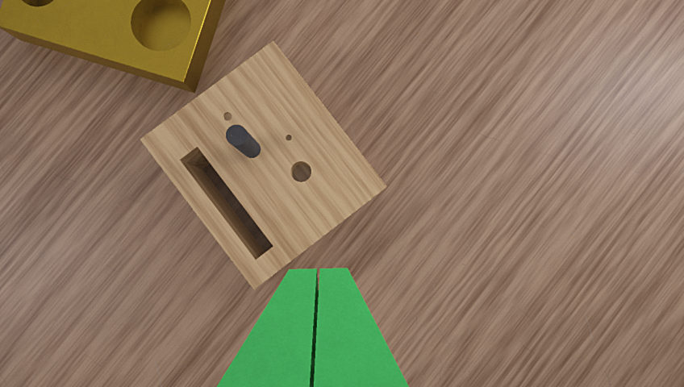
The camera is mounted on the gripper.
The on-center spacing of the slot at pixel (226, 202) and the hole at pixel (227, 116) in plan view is 3 in.
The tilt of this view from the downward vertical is 4 deg.
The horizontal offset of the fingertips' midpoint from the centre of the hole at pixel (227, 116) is 5 in.
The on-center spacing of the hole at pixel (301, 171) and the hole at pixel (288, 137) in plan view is 1 in.
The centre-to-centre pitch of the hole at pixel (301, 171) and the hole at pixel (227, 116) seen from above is 3 in.
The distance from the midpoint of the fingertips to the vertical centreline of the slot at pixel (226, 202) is 3 in.
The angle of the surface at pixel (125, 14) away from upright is 90 deg.
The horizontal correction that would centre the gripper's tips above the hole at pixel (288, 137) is 4 in.
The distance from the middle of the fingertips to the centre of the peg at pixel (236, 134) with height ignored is 4 in.
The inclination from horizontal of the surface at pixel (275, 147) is 0 deg.
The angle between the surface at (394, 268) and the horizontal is 0 deg.
